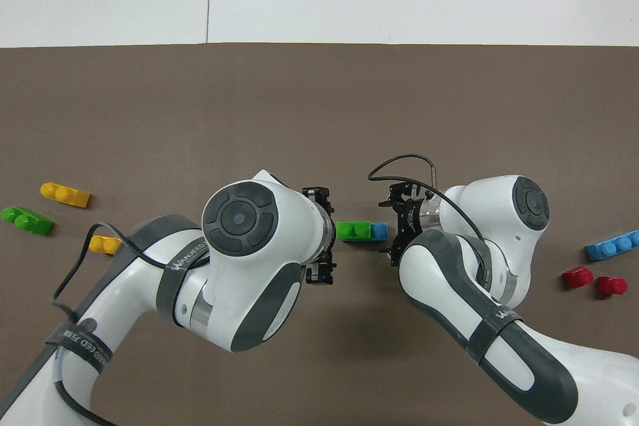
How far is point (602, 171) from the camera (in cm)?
87.4
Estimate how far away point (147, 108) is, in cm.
88.6
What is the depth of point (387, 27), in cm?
90.9
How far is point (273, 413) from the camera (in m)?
0.814
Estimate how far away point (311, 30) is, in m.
0.908
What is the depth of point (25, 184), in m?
0.876
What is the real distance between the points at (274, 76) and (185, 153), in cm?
24.3
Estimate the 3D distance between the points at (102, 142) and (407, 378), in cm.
78.5
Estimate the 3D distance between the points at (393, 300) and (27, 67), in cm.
92.5
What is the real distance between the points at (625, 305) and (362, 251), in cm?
53.1
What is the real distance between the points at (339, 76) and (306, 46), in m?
0.093
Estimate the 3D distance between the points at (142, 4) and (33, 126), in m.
0.343
